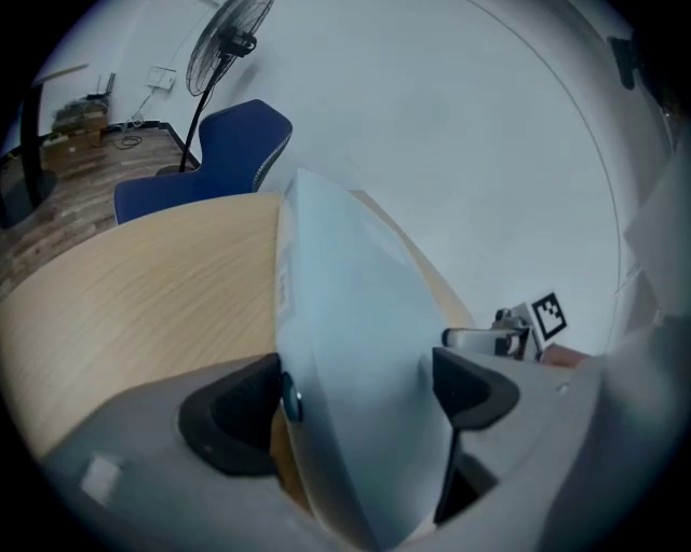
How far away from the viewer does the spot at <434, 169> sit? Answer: 0.613 m
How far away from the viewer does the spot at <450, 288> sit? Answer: 0.819 m
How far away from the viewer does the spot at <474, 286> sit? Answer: 0.797 m
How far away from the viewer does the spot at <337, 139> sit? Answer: 0.663 m
